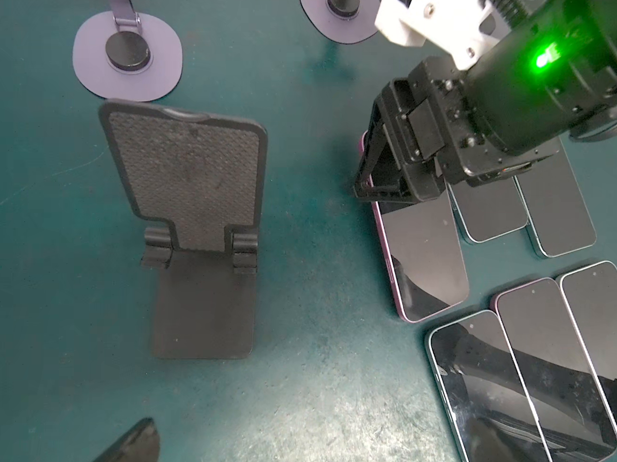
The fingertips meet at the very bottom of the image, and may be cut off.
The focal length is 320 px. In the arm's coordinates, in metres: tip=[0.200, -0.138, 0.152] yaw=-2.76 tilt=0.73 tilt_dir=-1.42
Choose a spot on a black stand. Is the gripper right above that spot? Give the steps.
Black stand: pixel (196, 231)
Going straight down, the gripper lands at: (268, 383)
Offset right in the image ≈ -0.049 m
Offset up in the image ≈ 0.088 m
Image right, in the arm's axes = (cos(yaw), sin(yaw)) = (cos(-2.76), sin(-2.76)) = (-0.928, -0.372)
Image up, in the arm's axes = (-sin(yaw), cos(yaw)) = (0.372, -0.928)
Move = offset right × image right + offset up × image up = -0.049 × (-0.928, -0.372) + 0.088 × (0.372, -0.928) = (0.078, -0.063) m
Goal = tip + move = (0.200, -0.138) + (0.078, -0.063) = (0.278, -0.201) m
Distance to move = √(0.078² + (-0.063)²) = 0.100 m
Lined up (within 0.02 m)? 0.100 ≥ 0.02, so no
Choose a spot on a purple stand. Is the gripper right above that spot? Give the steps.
Purple stand: pixel (127, 59)
Going straight down, the gripper lands at: (268, 383)
Offset right in the image ≈ -0.121 m
Offset up in the image ≈ 0.238 m
Image right, in the arm's axes = (cos(yaw), sin(yaw)) = (cos(-2.76), sin(-2.76)) = (-0.928, -0.372)
Image up, in the arm's axes = (-sin(yaw), cos(yaw)) = (0.372, -0.928)
Move = offset right × image right + offset up × image up = -0.121 × (-0.928, -0.372) + 0.238 × (0.372, -0.928) = (0.201, -0.176) m
Goal = tip + move = (0.200, -0.138) + (0.201, -0.176) = (0.401, -0.314) m
Distance to move = √(0.201² + (-0.176)²) = 0.267 m
Lined up (within 0.02 m)? 0.267 ≥ 0.02, so no
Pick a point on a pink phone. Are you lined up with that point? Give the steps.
Pink phone: pixel (424, 261)
Going straight down, the gripper lands at: (268, 383)
Offset right in the image ≈ 0.131 m
Offset up in the image ≈ 0.091 m
Image right, in the arm's axes = (cos(yaw), sin(yaw)) = (cos(-2.76), sin(-2.76)) = (-0.928, -0.372)
Image up, in the arm's axes = (-sin(yaw), cos(yaw)) = (0.372, -0.928)
Move = offset right × image right + offset up × image up = 0.131 × (-0.928, -0.372) + 0.091 × (0.372, -0.928) = (-0.088, -0.133) m
Goal = tip + move = (0.200, -0.138) + (-0.088, -0.133) = (0.112, -0.271) m
Distance to move = √((-0.088)² + (-0.133)²) = 0.159 m
Lined up (within 0.02 m)? 0.159 ≥ 0.02, so no
